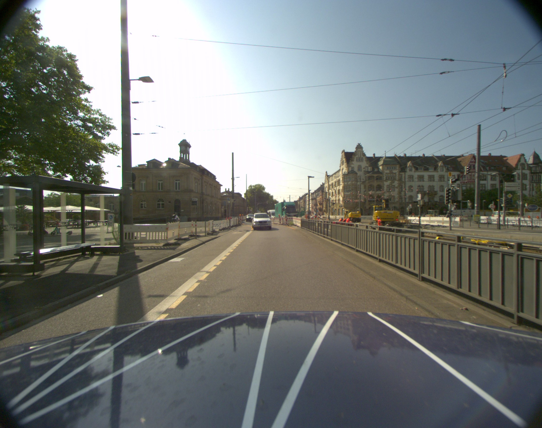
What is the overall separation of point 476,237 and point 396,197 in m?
56.9

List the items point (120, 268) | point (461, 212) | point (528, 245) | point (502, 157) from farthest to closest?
1. point (502, 157)
2. point (461, 212)
3. point (528, 245)
4. point (120, 268)

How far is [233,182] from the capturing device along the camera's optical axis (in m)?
36.7

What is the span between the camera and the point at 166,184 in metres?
36.4

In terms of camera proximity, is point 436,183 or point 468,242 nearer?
point 468,242

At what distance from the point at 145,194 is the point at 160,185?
320 cm

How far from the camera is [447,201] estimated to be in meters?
16.4

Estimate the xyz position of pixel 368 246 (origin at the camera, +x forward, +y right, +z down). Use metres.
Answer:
(5.57, 2.83, 0.88)

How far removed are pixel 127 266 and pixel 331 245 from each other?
310 inches

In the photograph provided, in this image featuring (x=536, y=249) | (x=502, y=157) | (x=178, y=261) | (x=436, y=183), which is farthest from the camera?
(x=502, y=157)

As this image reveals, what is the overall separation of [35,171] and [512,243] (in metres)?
43.4

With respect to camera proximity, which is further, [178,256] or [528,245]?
[528,245]

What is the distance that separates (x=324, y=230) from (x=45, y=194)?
36.3 ft

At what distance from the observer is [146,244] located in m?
9.20

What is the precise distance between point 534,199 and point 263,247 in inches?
1843

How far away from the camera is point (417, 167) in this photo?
65193mm

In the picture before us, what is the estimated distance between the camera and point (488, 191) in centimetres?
5996

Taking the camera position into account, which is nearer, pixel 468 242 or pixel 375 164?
pixel 468 242

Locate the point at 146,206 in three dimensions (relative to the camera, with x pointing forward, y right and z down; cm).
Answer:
(3810, -2516, -186)

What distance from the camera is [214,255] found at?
8.23 metres

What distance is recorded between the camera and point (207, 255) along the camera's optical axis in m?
8.18

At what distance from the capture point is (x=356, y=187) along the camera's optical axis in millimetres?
63849

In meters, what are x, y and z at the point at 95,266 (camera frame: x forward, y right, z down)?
(6.15, -5.69, 1.62)
